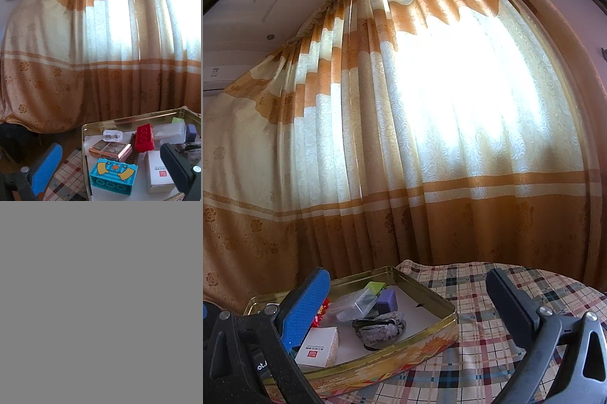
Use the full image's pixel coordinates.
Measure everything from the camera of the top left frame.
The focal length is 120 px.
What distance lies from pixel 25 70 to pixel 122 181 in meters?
0.953

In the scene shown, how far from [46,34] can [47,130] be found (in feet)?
2.759

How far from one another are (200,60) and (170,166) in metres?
0.594

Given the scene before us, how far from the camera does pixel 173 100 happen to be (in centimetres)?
58.4

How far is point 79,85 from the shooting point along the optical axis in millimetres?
1202

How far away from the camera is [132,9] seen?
0.577 metres

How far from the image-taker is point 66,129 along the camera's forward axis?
113.6 centimetres

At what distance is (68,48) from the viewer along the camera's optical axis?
1065mm

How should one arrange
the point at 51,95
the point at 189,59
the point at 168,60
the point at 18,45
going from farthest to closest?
the point at 51,95, the point at 18,45, the point at 168,60, the point at 189,59

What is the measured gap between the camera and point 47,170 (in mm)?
74

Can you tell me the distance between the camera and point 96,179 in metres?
0.140

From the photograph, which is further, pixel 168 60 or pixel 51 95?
pixel 51 95

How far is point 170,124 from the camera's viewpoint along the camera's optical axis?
8.85 inches

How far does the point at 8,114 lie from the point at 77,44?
2.983ft

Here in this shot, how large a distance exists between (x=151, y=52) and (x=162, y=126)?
48.9 centimetres

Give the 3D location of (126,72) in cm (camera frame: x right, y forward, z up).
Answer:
(18.1, 81.1, 20.0)

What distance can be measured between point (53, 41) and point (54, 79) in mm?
346

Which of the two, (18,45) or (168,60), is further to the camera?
(18,45)

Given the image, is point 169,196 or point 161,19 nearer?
point 169,196

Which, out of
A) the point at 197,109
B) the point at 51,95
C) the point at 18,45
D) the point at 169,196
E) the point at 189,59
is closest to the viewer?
the point at 169,196

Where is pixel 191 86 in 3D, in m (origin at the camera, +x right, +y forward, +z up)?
(0.441, 0.456, 0.079)

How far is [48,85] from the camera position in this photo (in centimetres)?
93.2

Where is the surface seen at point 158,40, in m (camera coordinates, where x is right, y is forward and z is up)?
(0.312, 0.537, 0.339)
